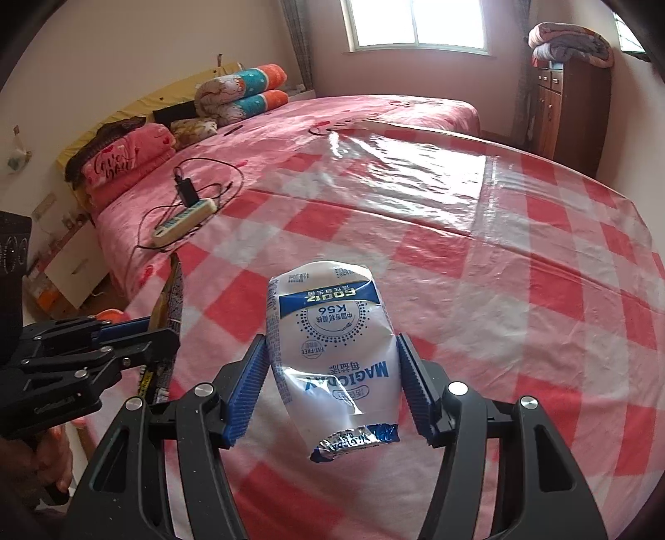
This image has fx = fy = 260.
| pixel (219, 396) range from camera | 0.07 m |
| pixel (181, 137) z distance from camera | 1.32 m |
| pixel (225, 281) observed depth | 0.21 m |
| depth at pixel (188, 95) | 1.51 m |
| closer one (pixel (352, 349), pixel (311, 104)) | pixel (352, 349) |
